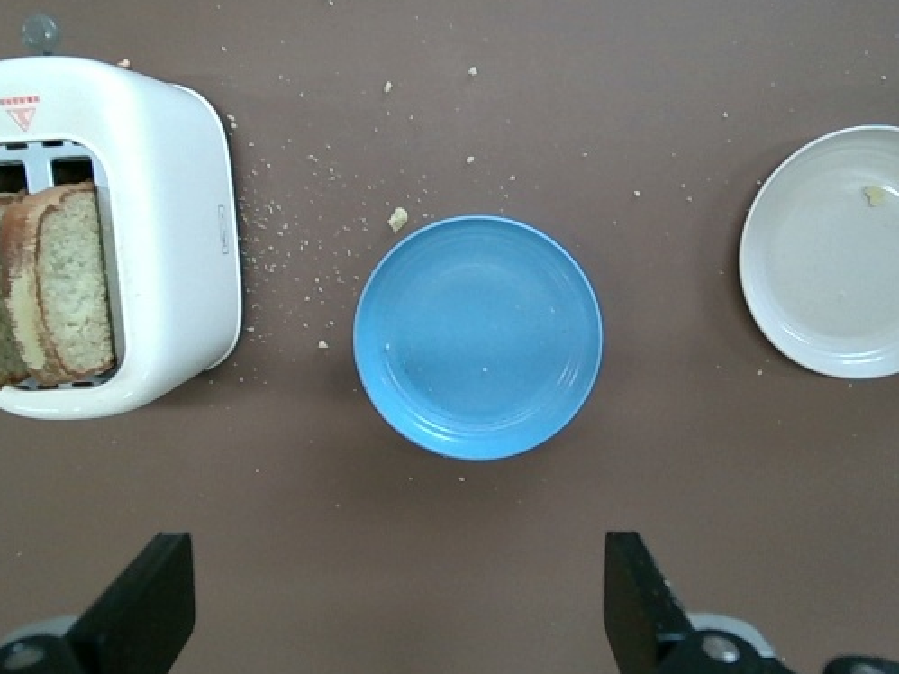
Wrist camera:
* **nearer to end effector the blue plate at (478, 316) vs the bread slice at (49, 231):** The bread slice
* **offset to the white toaster at (33, 123), gripper frame:** Left 0.232 metres / up 0.134 metres / forward 0.254 metres
